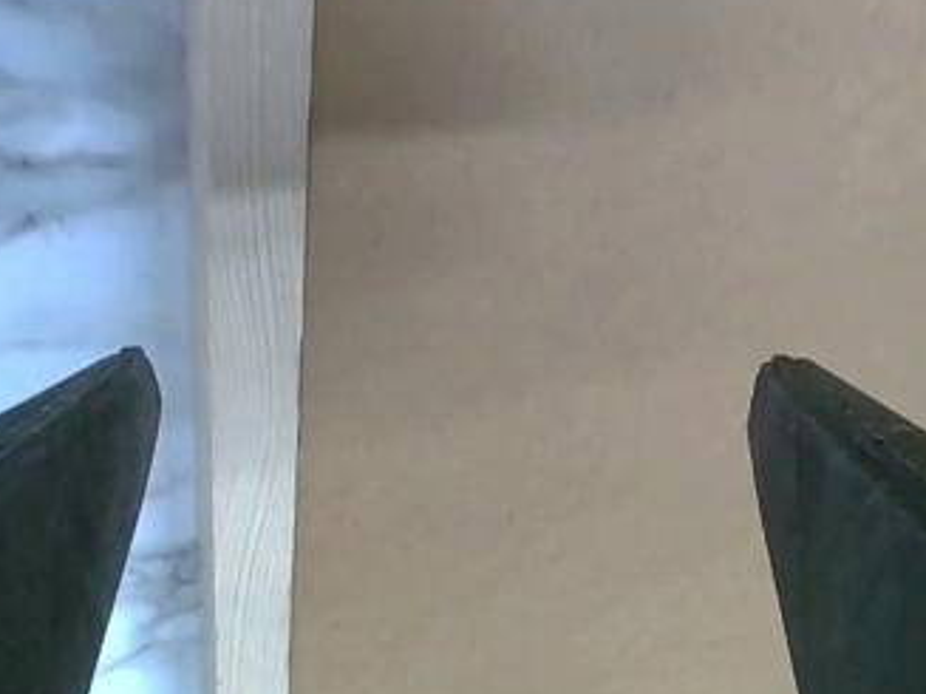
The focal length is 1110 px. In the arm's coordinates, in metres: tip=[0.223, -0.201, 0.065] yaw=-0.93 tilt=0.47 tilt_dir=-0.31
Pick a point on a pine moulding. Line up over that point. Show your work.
Pine moulding: pixel (250, 264)
Spot straight below the gripper: (352, 197)
Offset right in the picture ≈ -0.020 m
Offset up in the picture ≈ -0.001 m
Picture right, in the arm's axes = (cos(yaw), sin(yaw)) = (cos(-0.93), sin(-0.93)) = (0.598, -0.802)
Picture up, in the arm's axes = (-sin(yaw), cos(yaw)) = (0.802, 0.598)
Move = offset right × picture right + offset up × picture up = -0.020 × (0.598, -0.802) + (-0.001) × (0.802, 0.598) = (-0.013, 0.015) m
New position = tip + move = (0.223, -0.201) + (-0.013, 0.015) = (0.210, -0.186) m
Distance to move = √((-0.013)² + 0.015²) = 0.01985 m
Already lined up (within 0.02 m)? 0.01985 < 0.02, so yes
